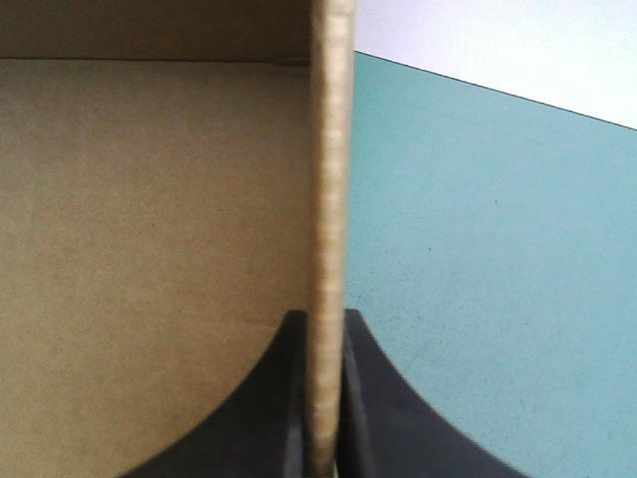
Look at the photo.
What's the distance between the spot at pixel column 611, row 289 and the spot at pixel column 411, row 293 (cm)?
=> ~18.4 cm
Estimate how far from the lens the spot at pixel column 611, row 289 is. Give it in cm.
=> ~46.1 cm
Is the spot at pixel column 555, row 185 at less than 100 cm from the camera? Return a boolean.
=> true
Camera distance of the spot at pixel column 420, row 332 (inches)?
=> ~17.7 in
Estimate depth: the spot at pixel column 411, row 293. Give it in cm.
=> ~46.6 cm
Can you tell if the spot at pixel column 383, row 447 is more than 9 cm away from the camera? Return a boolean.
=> false
